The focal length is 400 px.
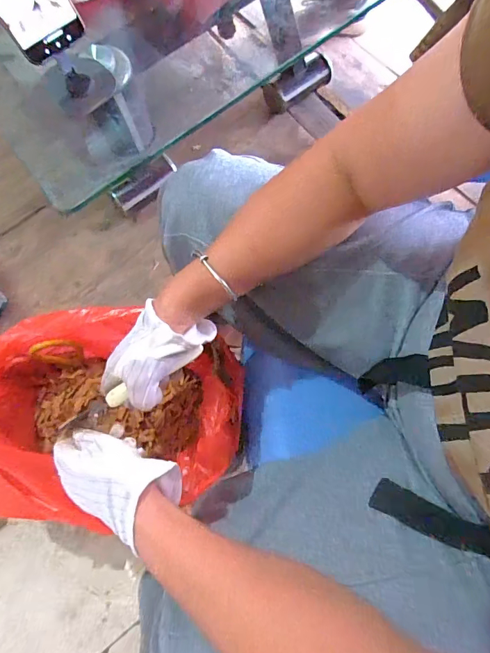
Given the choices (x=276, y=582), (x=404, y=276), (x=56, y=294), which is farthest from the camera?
(x=56, y=294)

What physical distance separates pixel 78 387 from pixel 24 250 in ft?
1.867

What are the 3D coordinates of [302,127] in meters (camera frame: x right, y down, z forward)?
(0.150, -0.525, 0.997)

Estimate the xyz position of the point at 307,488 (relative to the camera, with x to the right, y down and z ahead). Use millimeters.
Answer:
(66, 168, 457)

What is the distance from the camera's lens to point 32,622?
782 mm

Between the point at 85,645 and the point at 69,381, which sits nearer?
the point at 69,381

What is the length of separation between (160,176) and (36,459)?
65.0cm

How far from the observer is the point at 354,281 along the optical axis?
43.8cm

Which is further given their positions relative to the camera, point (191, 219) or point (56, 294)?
point (56, 294)

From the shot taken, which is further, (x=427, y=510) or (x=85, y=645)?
(x=85, y=645)

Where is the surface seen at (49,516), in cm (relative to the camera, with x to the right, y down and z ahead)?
(-19.8, 18.7, 42.8)

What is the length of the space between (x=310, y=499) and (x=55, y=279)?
776mm

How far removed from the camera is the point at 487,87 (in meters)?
0.216

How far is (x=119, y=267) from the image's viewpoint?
0.964 metres

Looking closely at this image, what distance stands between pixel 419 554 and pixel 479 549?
4.9cm

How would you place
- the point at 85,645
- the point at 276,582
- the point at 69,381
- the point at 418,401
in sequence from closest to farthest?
the point at 276,582, the point at 418,401, the point at 69,381, the point at 85,645

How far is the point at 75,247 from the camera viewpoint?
0.952 m

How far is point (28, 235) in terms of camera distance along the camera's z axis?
93.9 cm

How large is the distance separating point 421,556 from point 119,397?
0.305 meters

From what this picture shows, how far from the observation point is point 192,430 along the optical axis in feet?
1.890

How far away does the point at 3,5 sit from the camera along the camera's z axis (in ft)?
1.184

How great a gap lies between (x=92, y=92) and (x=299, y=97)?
0.610m

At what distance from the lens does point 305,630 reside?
304 mm
